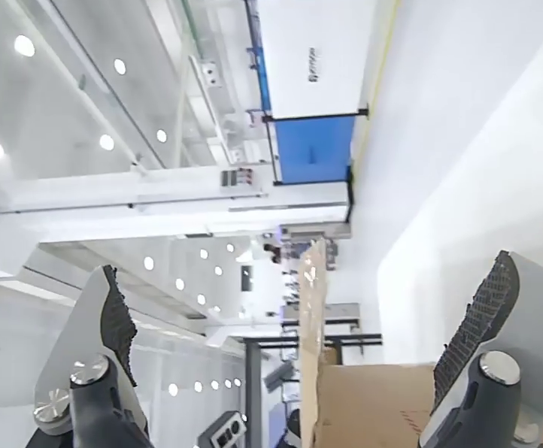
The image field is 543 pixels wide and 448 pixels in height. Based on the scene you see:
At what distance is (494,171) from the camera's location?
0.934 ft

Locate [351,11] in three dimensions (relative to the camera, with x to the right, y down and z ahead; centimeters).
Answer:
(63.7, -174.9, 297.8)

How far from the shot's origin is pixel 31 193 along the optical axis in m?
3.722

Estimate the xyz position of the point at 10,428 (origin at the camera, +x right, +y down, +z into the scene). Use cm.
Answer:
(-256.6, 198.8, 343.0)

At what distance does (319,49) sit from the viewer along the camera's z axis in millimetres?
3281

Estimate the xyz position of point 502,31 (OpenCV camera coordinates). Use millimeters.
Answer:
(899, -765, 1351)

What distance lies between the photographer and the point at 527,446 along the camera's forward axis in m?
0.068

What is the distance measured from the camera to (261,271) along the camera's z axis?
20.266 feet

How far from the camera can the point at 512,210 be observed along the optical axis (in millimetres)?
260

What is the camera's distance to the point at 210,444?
464 mm

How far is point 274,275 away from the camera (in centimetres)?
615.8

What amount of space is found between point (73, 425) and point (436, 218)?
439mm

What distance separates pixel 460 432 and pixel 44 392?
9.0cm

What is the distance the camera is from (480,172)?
1.020ft
